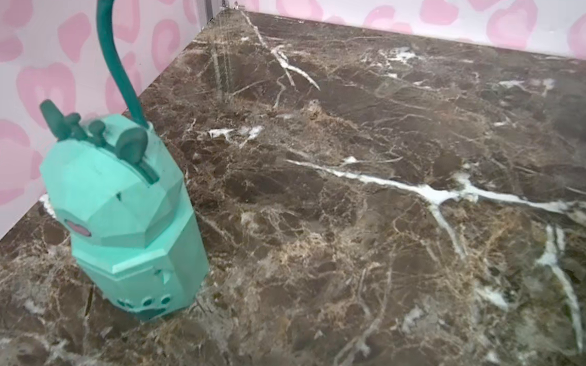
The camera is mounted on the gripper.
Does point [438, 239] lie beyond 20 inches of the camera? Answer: no
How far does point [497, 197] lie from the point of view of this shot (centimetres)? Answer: 24.5
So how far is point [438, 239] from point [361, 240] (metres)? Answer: 0.046
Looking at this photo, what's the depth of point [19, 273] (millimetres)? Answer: 197
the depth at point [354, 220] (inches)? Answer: 9.1
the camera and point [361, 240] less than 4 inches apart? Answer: no
